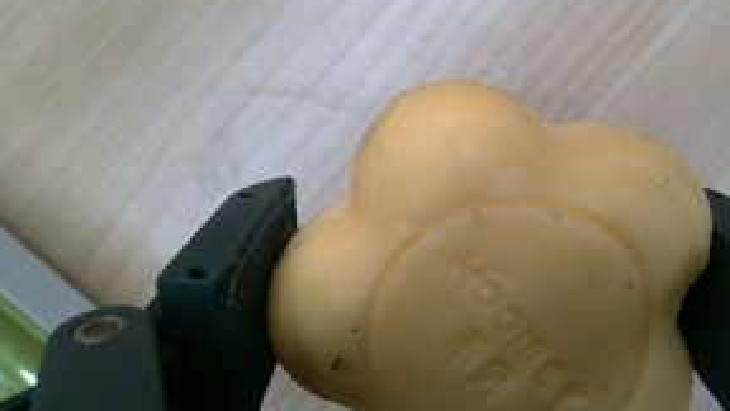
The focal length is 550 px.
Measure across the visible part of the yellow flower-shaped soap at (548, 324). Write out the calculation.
Physical size ≈ 5.6 cm
Edge pixels: (291, 246), (691, 368)
Apparent size = √((691 - 291)² + (368 - 246)²) = 418 px
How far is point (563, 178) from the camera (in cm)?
6.7
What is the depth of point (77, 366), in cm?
6.1
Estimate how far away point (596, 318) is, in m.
0.067
